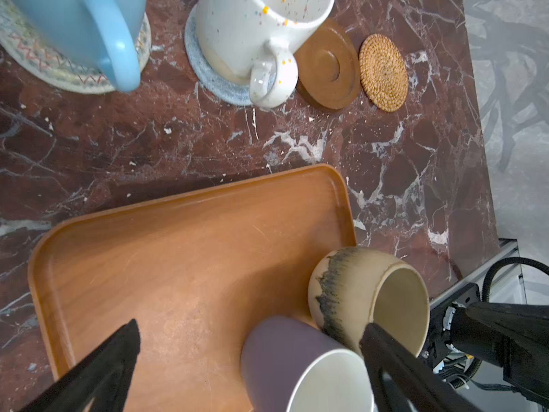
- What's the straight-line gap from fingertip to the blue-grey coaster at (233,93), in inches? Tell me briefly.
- Approximately 8.4 inches.
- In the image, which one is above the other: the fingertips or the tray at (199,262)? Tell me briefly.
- The tray at (199,262) appears above the fingertips in the image.
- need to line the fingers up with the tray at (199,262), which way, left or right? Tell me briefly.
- Easy: left.
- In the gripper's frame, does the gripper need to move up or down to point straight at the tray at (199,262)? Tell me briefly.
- Shift down.
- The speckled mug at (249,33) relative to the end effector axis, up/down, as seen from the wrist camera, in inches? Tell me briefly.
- Roughly 4.6 inches up.
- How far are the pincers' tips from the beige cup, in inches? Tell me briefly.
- Around 5.5 inches, I'd say.
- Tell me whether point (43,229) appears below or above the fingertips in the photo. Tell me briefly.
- Point (43,229) appears above the fingertips in the photo.
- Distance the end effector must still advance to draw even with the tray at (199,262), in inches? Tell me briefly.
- 4.4 inches or so.
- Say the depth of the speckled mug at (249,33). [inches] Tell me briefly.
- The camera is 6.4 inches from the speckled mug at (249,33).
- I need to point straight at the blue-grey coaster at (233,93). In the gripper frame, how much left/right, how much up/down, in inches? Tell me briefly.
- Go 0.5 inches left and 3.0 inches up.
